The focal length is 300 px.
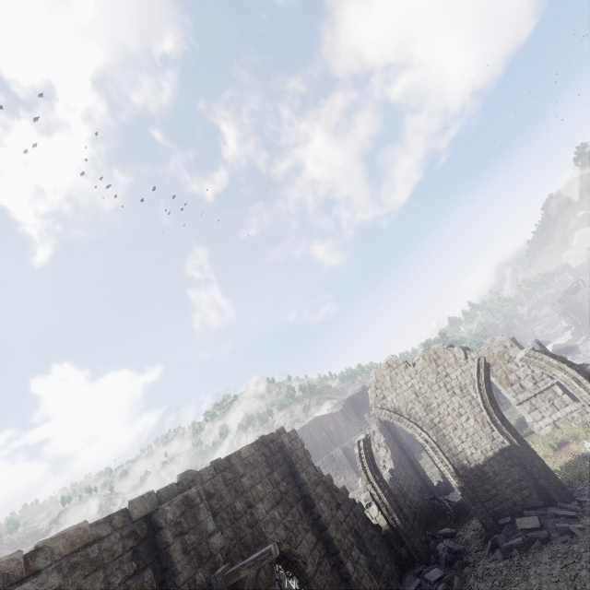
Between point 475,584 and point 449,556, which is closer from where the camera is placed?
point 475,584

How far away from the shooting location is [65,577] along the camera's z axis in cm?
494

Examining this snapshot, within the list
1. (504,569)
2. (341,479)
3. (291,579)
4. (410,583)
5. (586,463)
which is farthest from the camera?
(341,479)

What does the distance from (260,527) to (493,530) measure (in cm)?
946

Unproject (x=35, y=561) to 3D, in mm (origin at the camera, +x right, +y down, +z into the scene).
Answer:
(-4230, 4350, 4809)

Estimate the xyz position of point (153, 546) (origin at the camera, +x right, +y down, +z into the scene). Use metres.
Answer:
(-2.96, 5.26, 6.17)

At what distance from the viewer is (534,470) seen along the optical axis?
11.1 meters

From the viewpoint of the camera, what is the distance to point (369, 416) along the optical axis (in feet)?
76.6

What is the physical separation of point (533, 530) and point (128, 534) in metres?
12.8

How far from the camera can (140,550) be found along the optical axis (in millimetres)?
5953

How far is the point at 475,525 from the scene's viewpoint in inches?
537

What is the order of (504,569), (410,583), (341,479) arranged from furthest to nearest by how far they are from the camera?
(341,479)
(410,583)
(504,569)

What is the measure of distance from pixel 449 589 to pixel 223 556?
882 centimetres

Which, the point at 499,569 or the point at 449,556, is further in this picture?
the point at 449,556

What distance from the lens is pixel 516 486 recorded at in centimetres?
1136

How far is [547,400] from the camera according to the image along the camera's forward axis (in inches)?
758

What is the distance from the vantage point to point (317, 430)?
57.1m

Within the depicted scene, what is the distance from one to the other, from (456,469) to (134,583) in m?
12.0

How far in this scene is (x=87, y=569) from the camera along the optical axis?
5.20 metres

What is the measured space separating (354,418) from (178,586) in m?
63.6

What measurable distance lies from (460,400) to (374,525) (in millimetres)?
6536

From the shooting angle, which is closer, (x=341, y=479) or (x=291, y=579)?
(x=291, y=579)

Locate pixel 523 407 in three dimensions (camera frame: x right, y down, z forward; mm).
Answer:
(15336, 7590, 19828)
